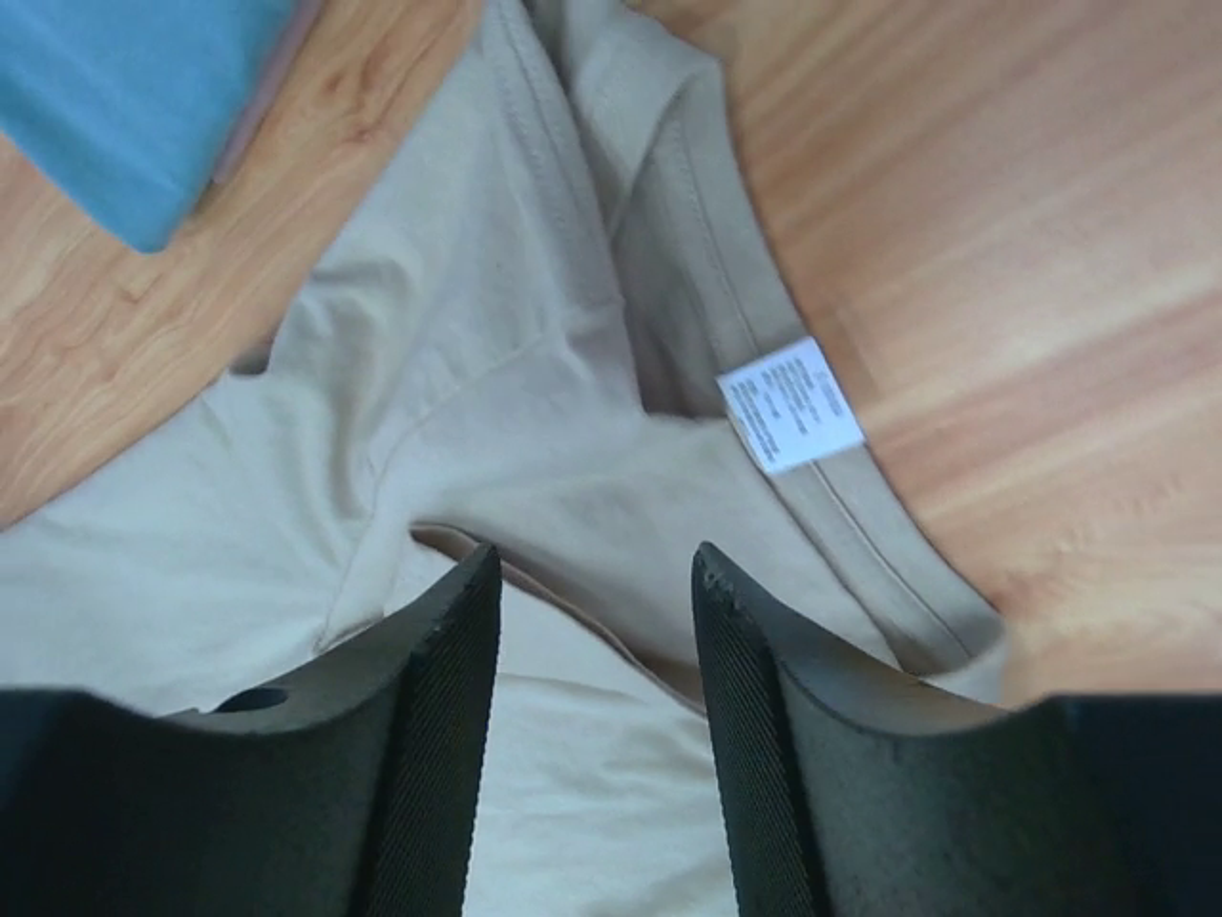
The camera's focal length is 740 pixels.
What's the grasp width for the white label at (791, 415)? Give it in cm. 3.1 centimeters.
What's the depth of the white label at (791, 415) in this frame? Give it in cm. 19.9 centimeters.
